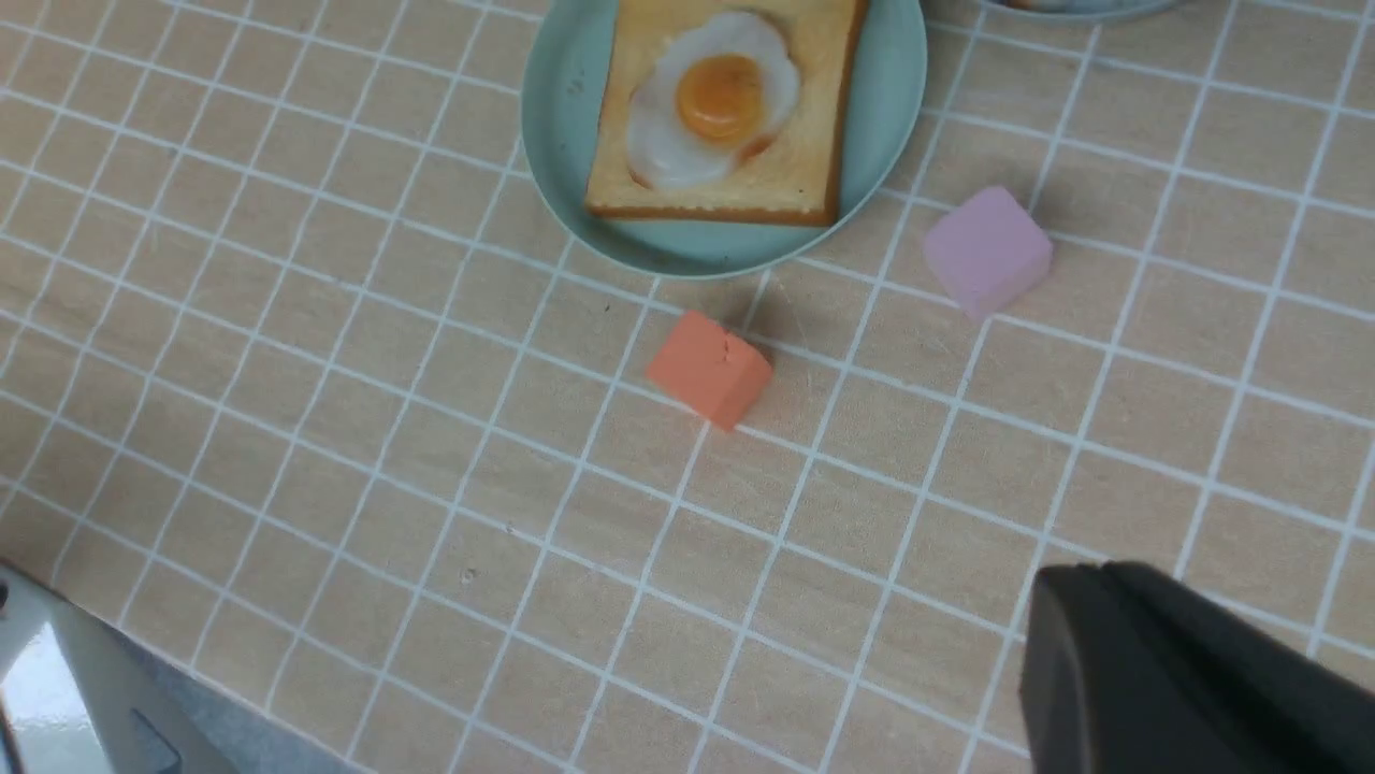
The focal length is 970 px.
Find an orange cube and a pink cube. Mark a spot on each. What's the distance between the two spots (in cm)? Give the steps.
Orange cube: at (709, 369), depth ≈ 39.2 cm
Pink cube: at (985, 243), depth ≈ 37.3 cm
Gap in the image plane ≈ 11.6 cm
Depth gap = 39.2 - 37.3 = 1.9 cm
Total distance = √(gap in the image plane² + depth gap²) = √(11.6² + 1.9²) = 11.8 cm
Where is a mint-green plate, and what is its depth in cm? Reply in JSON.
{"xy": [680, 248], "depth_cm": 44.2}
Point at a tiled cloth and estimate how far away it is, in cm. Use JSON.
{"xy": [360, 476], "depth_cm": 46.3}
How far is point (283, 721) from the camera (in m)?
0.445
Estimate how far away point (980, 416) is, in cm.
39.4
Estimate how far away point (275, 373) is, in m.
0.488
